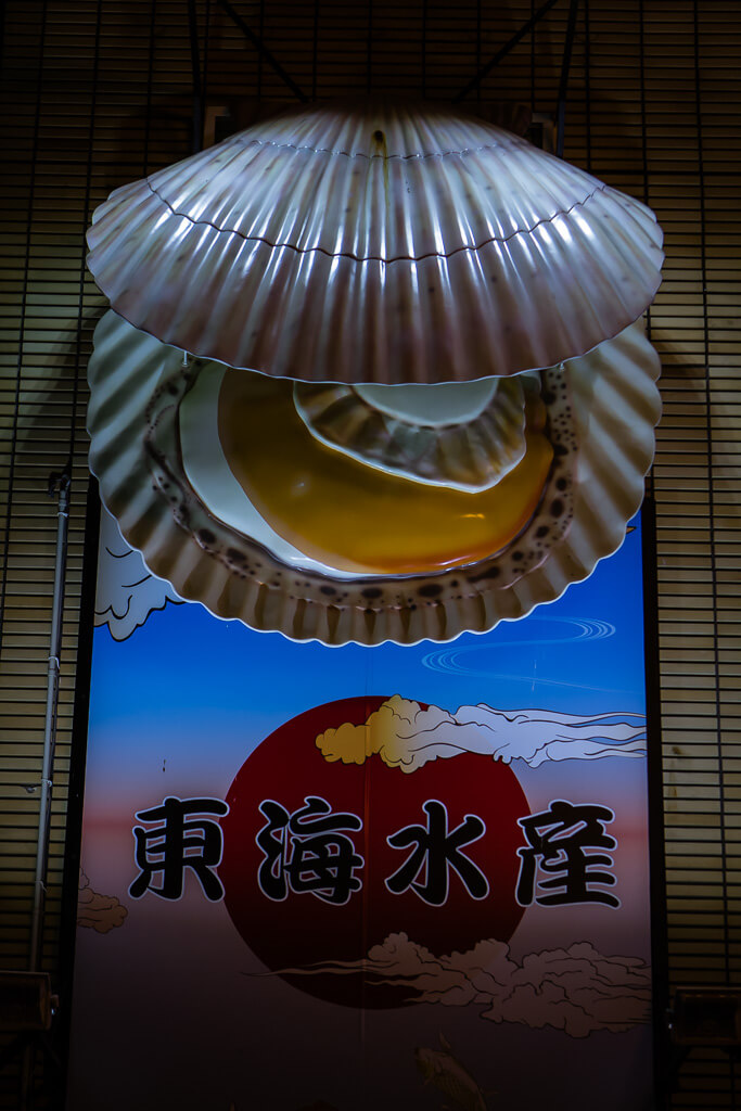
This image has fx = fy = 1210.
Between the lower shell half at (342, 588) and the upper shell half at (377, 250), the one that comes first in depth is the upper shell half.
Taking depth into account, the upper shell half at (377, 250) and the lower shell half at (342, 588) are 1.25 m apart.
The estimated length of the upper shell half at (377, 250) is 1.80 m.
